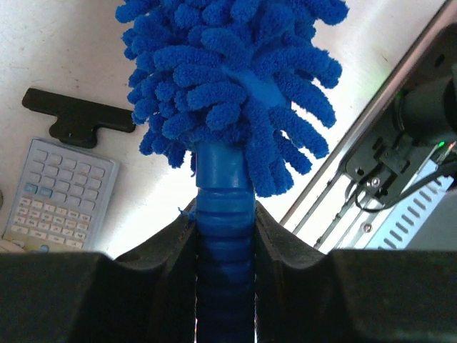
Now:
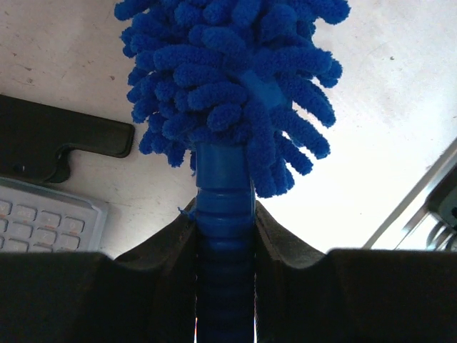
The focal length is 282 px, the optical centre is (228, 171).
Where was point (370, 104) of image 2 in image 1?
hidden
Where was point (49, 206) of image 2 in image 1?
[84, 159]
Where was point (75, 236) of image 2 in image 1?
[98, 179]
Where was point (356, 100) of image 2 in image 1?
hidden
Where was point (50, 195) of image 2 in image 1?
[85, 153]
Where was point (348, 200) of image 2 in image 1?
hidden
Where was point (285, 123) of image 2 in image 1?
moved
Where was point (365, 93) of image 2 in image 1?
hidden
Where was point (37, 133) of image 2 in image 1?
[80, 115]
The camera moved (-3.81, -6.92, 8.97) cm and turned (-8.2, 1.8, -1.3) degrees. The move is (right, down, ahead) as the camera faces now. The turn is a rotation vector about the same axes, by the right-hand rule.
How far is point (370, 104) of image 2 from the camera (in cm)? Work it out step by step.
Same point in image 1: hidden, so can't triangulate
Estimated depth ~ 18.7 cm
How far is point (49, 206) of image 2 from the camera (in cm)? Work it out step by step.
Same point in image 1: (84, 159)
Lens distortion: small
With the camera's turn undone = (84, 159) rotated by (8.2, -1.8, 1.3) degrees = (71, 114)
Parallax in y = 114 - 206 = -92 px
Pixels from centre = 114 - 171 = -57 px
Depth = (focal length * move down - pixels from centre * move ahead) / parallax = (282 * (-6.92) - (-57) * 8.97) / (-92) = (-1951.44 - (-511.29)) / (-92) = -1440.15 / (-92) = 15.7 cm
